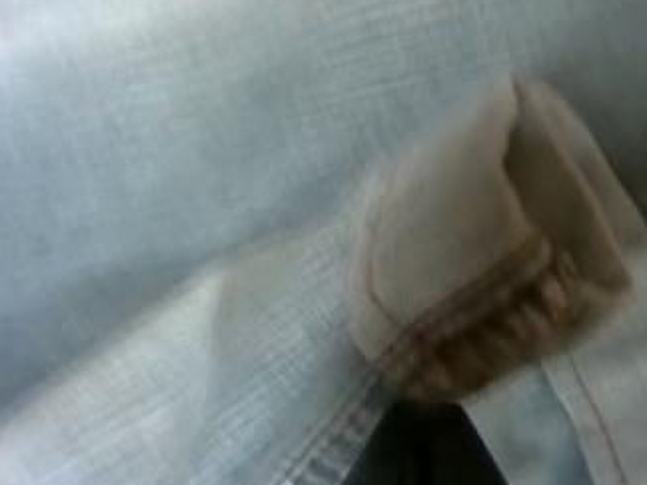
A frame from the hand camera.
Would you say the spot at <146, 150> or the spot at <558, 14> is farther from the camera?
The spot at <146, 150>.
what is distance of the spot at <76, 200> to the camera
19.1 cm.
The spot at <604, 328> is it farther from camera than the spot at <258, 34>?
No.
